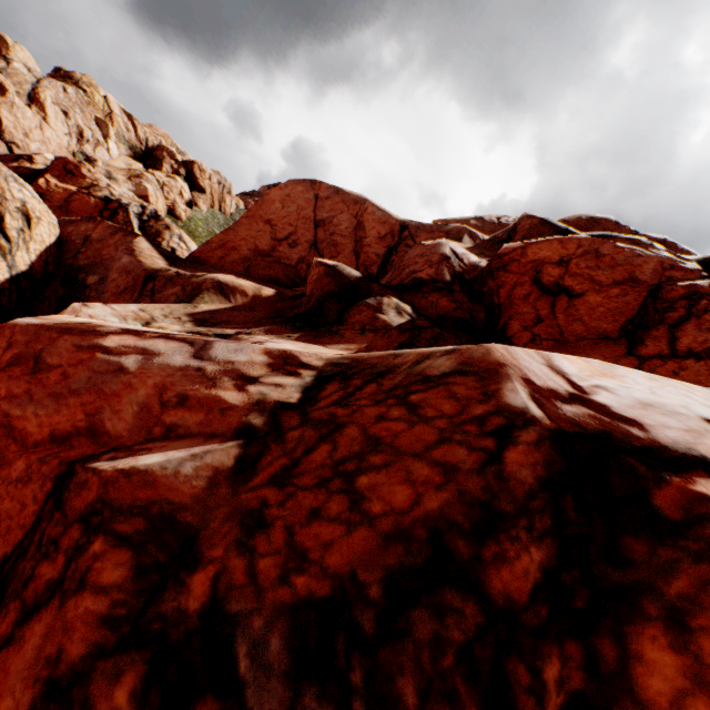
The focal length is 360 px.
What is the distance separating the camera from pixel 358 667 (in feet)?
8.54

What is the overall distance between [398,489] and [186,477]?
2442 mm

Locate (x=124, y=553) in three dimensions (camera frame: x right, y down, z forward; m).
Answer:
(-2.28, 1.96, 3.52)

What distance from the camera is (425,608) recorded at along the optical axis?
9.48 ft

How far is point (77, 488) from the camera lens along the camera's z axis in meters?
4.12

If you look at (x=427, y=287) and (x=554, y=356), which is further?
(x=427, y=287)

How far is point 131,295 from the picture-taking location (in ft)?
56.6

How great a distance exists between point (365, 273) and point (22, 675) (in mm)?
23023

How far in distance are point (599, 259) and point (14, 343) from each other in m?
15.9

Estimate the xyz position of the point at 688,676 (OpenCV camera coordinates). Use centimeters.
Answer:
(260, 250, 277)

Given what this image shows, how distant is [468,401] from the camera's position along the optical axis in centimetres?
409

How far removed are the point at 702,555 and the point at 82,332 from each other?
790cm

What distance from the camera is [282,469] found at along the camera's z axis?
13.7ft

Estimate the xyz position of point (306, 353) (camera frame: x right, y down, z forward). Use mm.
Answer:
(-868, -30, 6387)

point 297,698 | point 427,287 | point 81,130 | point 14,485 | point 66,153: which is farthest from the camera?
point 81,130

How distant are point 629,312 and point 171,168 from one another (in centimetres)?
5810

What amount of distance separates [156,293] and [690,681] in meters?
19.3

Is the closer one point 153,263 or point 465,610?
point 465,610

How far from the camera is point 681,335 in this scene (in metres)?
10.9

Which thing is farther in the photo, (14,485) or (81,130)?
(81,130)

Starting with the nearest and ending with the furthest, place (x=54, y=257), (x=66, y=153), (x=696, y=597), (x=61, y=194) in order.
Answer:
(x=696, y=597), (x=54, y=257), (x=61, y=194), (x=66, y=153)

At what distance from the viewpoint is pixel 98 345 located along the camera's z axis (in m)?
5.41

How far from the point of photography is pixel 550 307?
13.0m
